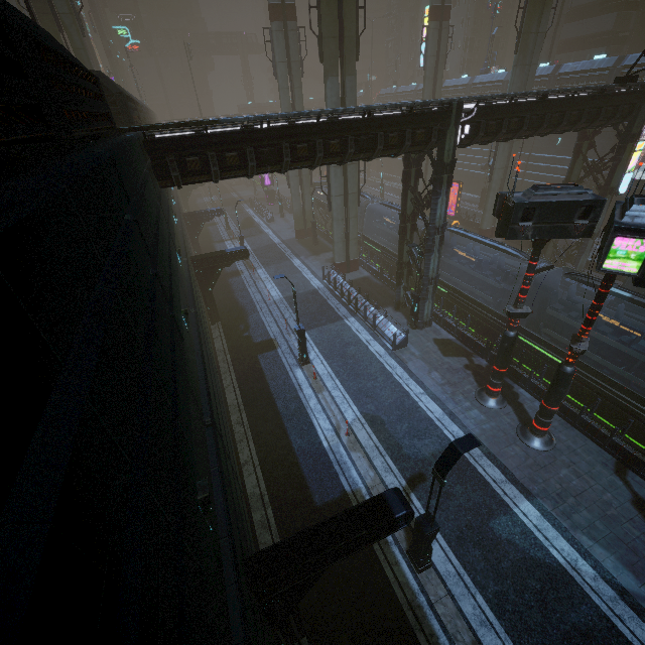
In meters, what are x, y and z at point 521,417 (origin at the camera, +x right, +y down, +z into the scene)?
(8.96, 4.29, 14.52)

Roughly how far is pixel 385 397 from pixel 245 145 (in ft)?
41.2

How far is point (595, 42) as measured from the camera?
3972 centimetres

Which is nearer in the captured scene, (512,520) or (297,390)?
(512,520)

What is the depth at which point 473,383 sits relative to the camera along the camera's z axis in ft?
53.9

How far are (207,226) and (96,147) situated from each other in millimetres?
40799

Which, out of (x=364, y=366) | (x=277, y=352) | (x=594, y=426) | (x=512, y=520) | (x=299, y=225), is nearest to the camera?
(x=512, y=520)

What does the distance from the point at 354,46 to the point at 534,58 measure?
50.3 feet

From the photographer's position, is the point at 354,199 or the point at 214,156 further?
the point at 354,199

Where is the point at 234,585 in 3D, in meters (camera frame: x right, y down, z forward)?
(-1.43, 4.25, 5.21)

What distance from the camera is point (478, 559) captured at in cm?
1021

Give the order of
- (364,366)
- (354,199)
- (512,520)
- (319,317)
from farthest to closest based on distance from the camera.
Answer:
(354,199), (319,317), (364,366), (512,520)

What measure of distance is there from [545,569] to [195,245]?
32.4 metres

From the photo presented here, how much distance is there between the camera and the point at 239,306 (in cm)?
2459

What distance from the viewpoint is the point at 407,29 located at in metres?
67.9

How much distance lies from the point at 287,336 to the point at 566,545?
52.3 ft

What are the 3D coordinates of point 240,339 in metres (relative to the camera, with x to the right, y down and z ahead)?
(-5.37, 1.09, 21.08)

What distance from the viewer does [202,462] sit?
6.12 metres

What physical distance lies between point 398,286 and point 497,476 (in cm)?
1247

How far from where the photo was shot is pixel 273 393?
16.8m

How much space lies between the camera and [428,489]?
12.2m

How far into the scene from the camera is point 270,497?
12.3 metres
